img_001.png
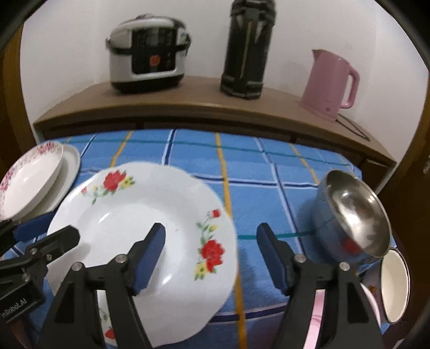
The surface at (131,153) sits 228 mm from the camera.
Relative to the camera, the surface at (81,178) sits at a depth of 182 mm.
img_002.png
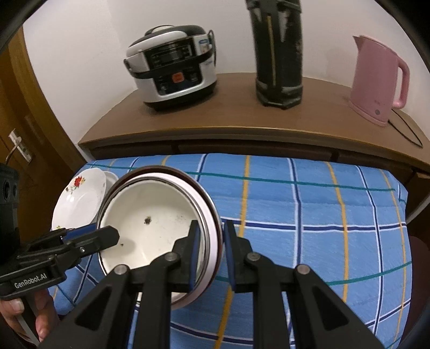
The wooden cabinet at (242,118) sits 293 mm from the camera.
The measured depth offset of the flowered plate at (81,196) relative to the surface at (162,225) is 147 mm.
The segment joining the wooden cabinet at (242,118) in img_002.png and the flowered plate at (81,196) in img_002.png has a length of 392 mm.
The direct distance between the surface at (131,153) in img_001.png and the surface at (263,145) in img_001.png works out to 229 mm.
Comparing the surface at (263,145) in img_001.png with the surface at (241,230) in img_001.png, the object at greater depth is the surface at (263,145) in img_001.png.
